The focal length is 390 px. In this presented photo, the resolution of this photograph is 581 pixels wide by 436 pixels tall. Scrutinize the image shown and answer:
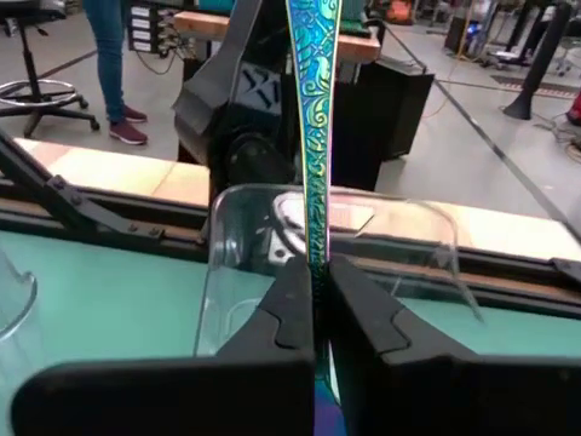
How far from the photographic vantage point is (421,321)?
72mm

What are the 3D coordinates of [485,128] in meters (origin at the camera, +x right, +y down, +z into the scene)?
(1.595, -0.728, 3.279)

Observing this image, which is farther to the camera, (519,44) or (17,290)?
(519,44)

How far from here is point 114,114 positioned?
89.97 inches

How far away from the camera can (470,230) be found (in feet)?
1.560

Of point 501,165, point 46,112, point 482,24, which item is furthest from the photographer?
point 482,24

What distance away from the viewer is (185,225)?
40.5 cm

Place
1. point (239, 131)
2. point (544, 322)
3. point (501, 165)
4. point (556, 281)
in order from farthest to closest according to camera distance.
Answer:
point (501, 165), point (556, 281), point (544, 322), point (239, 131)

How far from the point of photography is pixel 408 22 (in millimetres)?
5076

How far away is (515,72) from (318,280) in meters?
5.680

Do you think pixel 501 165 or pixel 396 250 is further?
pixel 501 165

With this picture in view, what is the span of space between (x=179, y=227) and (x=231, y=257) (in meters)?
0.085

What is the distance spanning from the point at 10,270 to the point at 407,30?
5.635 meters

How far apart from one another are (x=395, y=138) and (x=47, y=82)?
244.5 centimetres

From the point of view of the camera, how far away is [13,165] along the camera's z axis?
12.99 inches

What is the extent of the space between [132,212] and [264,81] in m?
0.208

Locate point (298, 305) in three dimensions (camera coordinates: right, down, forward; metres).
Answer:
(0.001, 0.017, 0.077)

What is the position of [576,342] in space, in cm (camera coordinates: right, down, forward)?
(24.2, 10.5, 34.1)

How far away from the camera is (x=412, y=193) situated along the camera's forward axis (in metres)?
2.266

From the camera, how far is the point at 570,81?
4.110 meters

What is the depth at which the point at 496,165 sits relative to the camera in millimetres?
2712

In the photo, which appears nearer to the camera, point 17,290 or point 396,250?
point 17,290

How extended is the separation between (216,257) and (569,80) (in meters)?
4.985
